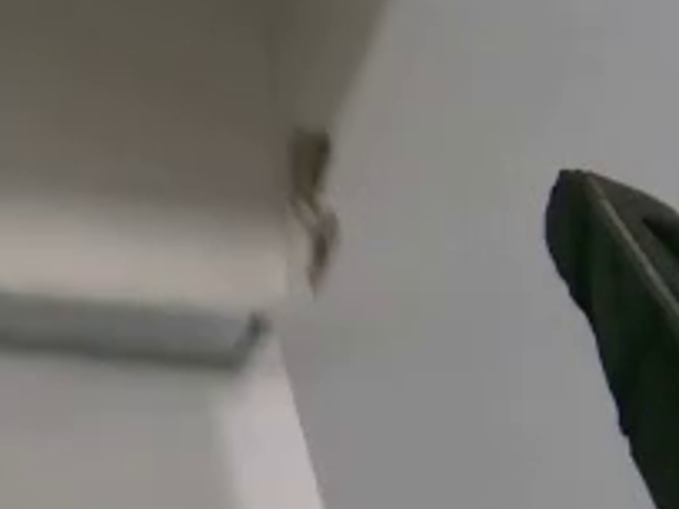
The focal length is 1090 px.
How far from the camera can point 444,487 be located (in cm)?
53.8

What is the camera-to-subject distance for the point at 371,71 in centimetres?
60.0

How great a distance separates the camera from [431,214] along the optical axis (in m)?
0.53

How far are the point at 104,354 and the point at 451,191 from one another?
1.273 feet

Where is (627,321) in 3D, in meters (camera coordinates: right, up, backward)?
(0.028, -0.007, -0.120)

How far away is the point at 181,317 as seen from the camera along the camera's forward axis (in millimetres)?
814

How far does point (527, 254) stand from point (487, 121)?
63 mm

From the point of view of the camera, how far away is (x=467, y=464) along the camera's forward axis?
0.52m

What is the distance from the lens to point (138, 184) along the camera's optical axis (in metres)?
0.78

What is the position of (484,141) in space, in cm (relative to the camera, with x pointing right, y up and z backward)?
(5.7, 4.8, -48.0)

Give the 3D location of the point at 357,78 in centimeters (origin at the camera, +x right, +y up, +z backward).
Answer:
(0.8, 9.9, -62.4)

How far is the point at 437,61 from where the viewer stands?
0.52m

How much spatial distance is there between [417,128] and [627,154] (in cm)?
16.9

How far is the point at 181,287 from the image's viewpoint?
29.24 inches

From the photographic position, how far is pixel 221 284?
0.75 meters
